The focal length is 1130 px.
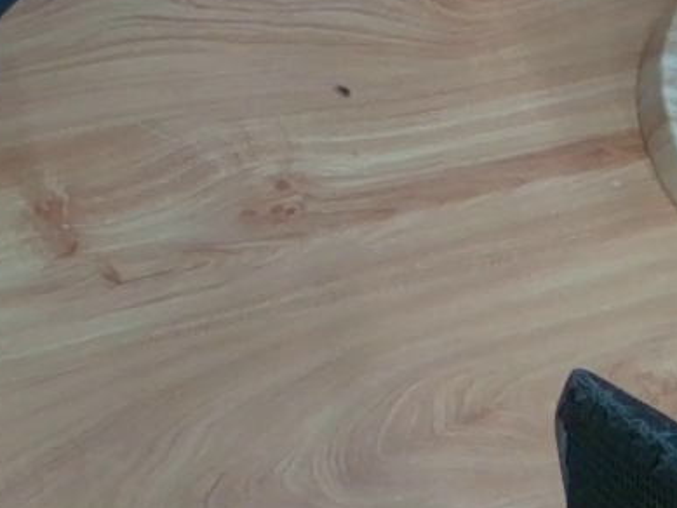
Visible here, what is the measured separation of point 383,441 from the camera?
434 millimetres

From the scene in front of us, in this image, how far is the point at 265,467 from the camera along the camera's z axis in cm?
41.9

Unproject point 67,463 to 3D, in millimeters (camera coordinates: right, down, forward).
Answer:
(-99, 76, 401)

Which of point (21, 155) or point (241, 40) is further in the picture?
point (241, 40)

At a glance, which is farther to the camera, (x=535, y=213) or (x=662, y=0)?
(x=662, y=0)

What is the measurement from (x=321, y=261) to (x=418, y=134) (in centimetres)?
7.3

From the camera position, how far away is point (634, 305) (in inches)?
18.86

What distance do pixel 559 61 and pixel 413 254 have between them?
0.389 feet

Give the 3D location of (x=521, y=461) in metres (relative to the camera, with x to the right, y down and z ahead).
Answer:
(0.069, 0.080, 0.445)

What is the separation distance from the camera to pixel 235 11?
0.477 metres

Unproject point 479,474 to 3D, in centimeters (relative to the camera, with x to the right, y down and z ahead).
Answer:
(5.3, 8.4, 43.9)

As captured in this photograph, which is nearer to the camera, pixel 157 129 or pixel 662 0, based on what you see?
pixel 157 129

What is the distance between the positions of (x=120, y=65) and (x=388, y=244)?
13.1 cm

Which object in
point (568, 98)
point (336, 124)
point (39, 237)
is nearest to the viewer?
point (39, 237)

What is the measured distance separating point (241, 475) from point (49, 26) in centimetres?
19.7

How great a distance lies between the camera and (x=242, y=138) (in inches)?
18.09

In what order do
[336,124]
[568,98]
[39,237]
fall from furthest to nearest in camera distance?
1. [568,98]
2. [336,124]
3. [39,237]

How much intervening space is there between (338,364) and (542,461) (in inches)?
3.46

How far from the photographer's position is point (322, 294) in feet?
1.464

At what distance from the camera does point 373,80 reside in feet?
1.584

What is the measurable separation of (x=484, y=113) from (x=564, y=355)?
108 millimetres

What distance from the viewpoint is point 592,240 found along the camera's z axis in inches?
19.06

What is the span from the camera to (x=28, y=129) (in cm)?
43.8
